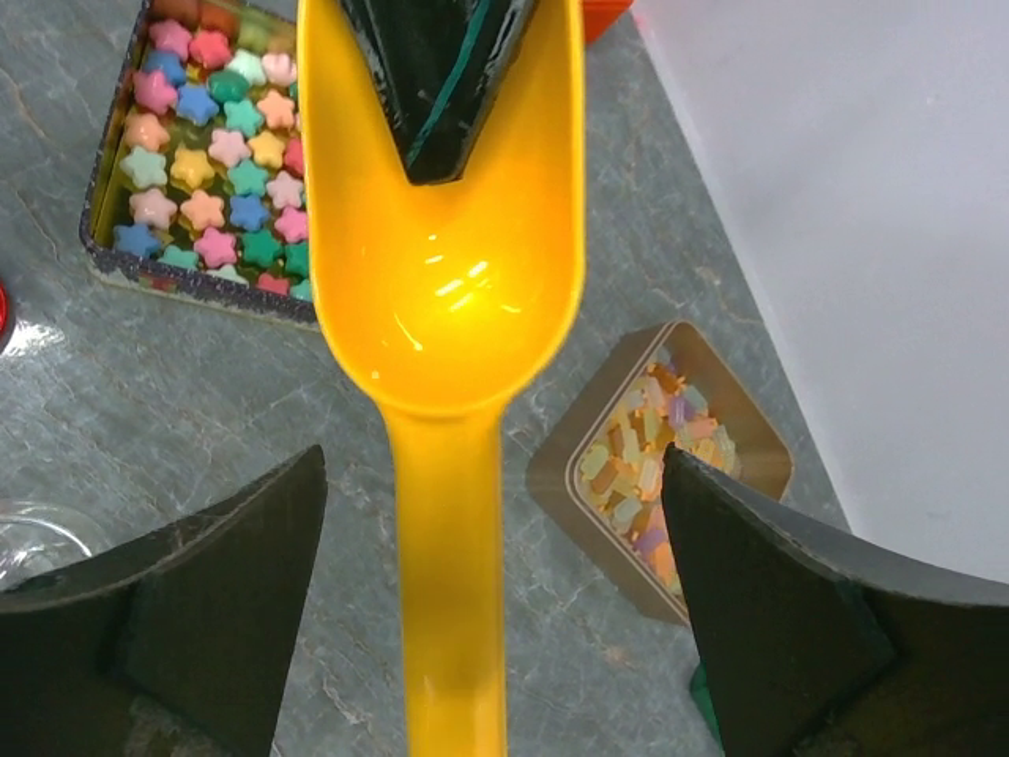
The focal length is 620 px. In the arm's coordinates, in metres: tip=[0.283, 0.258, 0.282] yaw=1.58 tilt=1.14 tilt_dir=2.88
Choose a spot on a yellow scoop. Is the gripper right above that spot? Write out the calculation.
Yellow scoop: at (450, 300)
Going straight down, the gripper lands at: (277, 491)
Error right in the image ≈ -0.014 m (measured parallel to the ground, though from here the point appears right of the landing spot)
Error up in the image ≈ 0.038 m
Image right, in the arm's axes = (cos(yaw), sin(yaw)) = (cos(1.58), sin(1.58)) = (-0.009, 1.000)
Image up, in the arm's axes = (-sin(yaw), cos(yaw)) = (-1.000, -0.009)
Move = error right * image right + error up * image up = -0.014 * (-0.009, 1.000) + 0.038 * (-1.000, -0.009) = (-0.038, -0.014) m
New position = tip + move = (0.283, 0.258) + (-0.038, -0.014) = (0.245, 0.244) m
Distance to move = sqrt((-0.038)^2 + (-0.014)^2) = 0.040 m
Lined up (within 0.02 m)? 0.040 >= 0.02, so no
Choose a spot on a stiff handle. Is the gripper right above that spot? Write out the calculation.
Stiff handle: at (450, 631)
Going straight down, the gripper lands at: (277, 491)
Error right in the image ≈ -0.013 m (measured parallel to the ground, though from here the point appears right of the landing spot)
Error up in the image ≈ -0.035 m
Image right, in the arm's axes = (cos(yaw), sin(yaw)) = (cos(1.58), sin(1.58)) = (-0.009, 1.000)
Image up, in the arm's axes = (-sin(yaw), cos(yaw)) = (-1.000, -0.009)
Move = error right * image right + error up * image up = -0.013 * (-0.009, 1.000) + (-0.035) * (-1.000, -0.009) = (0.035, -0.013) m
New position = tip + move = (0.283, 0.258) + (0.035, -0.013) = (0.318, 0.245) m
Distance to move = sqrt(0.035^2 + (-0.013)^2) = 0.037 m
Lined up (within 0.02 m)? 0.037 >= 0.02, so no
